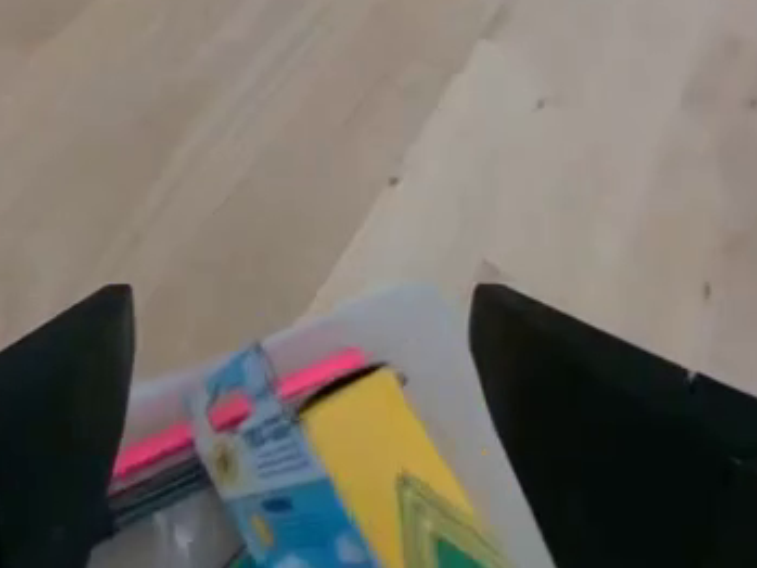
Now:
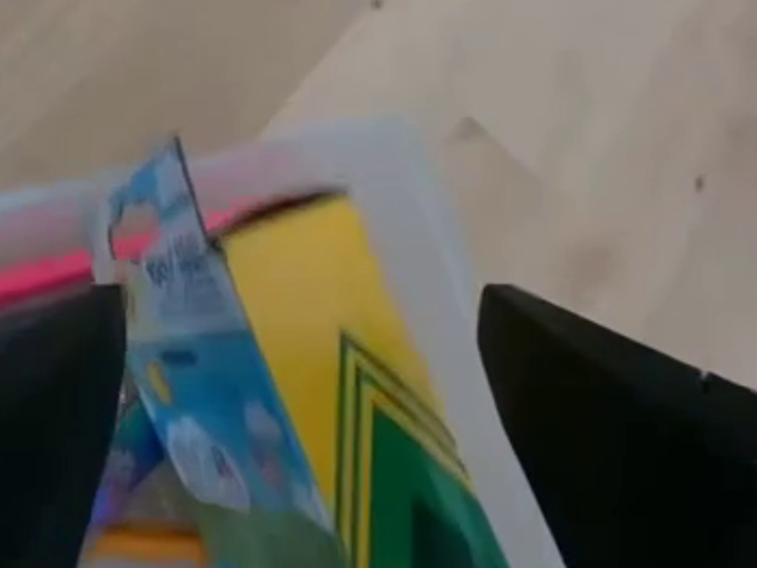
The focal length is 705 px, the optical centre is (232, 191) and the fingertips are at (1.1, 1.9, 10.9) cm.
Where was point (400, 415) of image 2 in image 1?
[456, 538]
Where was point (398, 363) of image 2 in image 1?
[447, 496]
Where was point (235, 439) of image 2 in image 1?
[329, 565]
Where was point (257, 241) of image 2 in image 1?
[327, 412]
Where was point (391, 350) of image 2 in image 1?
[438, 485]
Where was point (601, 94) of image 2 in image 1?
[601, 225]
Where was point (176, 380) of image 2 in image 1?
[276, 524]
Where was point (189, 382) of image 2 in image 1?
[288, 524]
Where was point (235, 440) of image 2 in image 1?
[329, 566]
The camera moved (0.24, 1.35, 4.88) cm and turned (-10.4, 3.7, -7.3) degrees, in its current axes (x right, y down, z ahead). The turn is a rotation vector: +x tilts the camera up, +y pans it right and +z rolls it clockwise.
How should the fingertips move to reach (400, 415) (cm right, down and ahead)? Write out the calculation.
In image 1: (456, 538)
Lens distortion: small
Without the rotation = (456, 538) rotated by (10.4, -3.7, 7.3) degrees = (359, 407)
Parallax in x = 359 - 400 = -41 px
Pixels from centre = 359 - 232 = 127 px
Depth = (focal length × move right - pixels from centre × move ahead) / parallax = (705 × 0.24 - 127 × 4.88) / (-41) = (169.2 - 619.76) / (-41) = -450.56 / (-41) = 11.0 cm
Right of the camera = (x - centre x) × depth / focal length = (400 - 232) × 11.0 / 705 = 2.6 cm
Down from the camera = (y - centre y) × depth / focal length = (415 - 191) × 11.0 / 705 = 3.5 cm
Offset = (right, down, depth) - fingertips = (2.6, 3.5, 11.0) - (1.1, 1.9, 10.9) = (1.5, 1.6, 0.1) cm
Between the fingers? maybe
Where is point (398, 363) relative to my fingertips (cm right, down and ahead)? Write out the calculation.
In image 1: (447, 496)
Lens distortion: small
Without the rotation = (447, 496) rotated by (10.4, -3.7, 7.3) degrees = (357, 370)
Parallax in x = 357 - 398 = -41 px
Pixels from centre = 357 - 232 = 125 px
Depth = (focal length × move right - pixels from centre × move ahead) / parallax = (705 × 0.24 - 125 × 4.88) / (-41) = (169.2 - 610) / (-41) = -440.8 / (-41) = 10.8 cm
Right of the camera = (x - centre x) × depth / focal length = (398 - 232) × 10.8 / 705 = 2.5 cm
Down from the camera = (y - centre y) × depth / focal length = (363 - 191) × 10.8 / 705 = 2.6 cm
Offset = (right, down, depth) - fingertips = (2.5, 2.6, 10.8) - (1.1, 1.9, 10.9) = (1.4, 0.7, -0.1) cm
Between the fingers? yes
